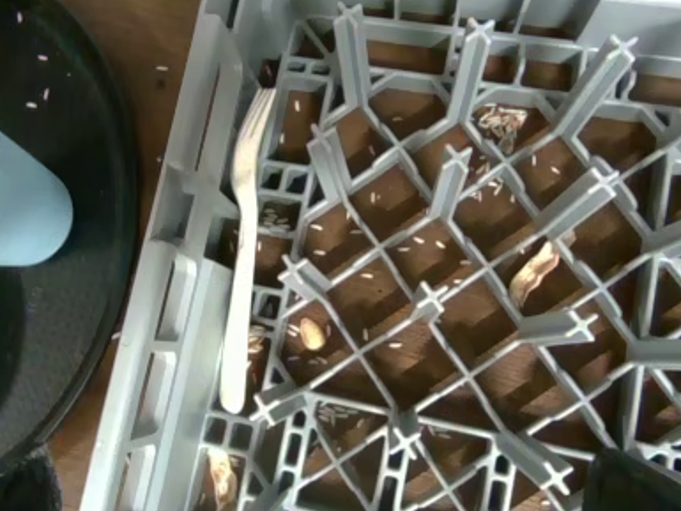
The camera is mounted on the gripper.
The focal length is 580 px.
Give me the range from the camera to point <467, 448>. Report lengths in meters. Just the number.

0.279

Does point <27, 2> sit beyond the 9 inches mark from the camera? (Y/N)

Y

